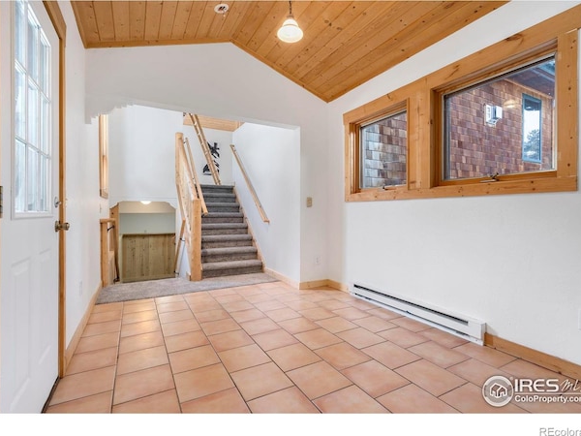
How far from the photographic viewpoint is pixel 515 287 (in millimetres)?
2038

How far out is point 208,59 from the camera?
3.18m

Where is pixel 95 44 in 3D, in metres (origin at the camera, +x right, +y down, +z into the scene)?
(-1.76, -1.57, 2.68)

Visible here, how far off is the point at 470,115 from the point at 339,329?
2.06 m

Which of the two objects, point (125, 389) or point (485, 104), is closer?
point (125, 389)

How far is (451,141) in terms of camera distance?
256 cm

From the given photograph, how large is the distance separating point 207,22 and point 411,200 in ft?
8.47

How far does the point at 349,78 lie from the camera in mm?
3334

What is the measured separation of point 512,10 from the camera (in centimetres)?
204

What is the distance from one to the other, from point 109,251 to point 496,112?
16.9 feet

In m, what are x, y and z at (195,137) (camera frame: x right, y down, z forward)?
(-2.23, -1.88, 6.92)

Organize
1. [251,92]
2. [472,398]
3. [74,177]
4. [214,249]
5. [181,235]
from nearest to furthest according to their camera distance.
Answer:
1. [472,398]
2. [74,177]
3. [251,92]
4. [214,249]
5. [181,235]

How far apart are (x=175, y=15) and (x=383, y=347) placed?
326 centimetres

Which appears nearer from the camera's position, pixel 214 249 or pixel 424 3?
pixel 424 3

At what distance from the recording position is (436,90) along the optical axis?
102 inches

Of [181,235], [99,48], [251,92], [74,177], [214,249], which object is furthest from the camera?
[181,235]

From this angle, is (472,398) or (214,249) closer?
(472,398)

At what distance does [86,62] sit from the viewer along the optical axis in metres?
2.67

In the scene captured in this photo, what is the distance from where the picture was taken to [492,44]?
2.15 meters

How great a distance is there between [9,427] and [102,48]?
2915mm

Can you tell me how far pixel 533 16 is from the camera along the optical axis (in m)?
1.93

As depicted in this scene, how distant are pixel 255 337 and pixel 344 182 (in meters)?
2.09

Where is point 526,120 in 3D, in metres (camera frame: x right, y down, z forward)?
(1.66, -0.68, 2.08)
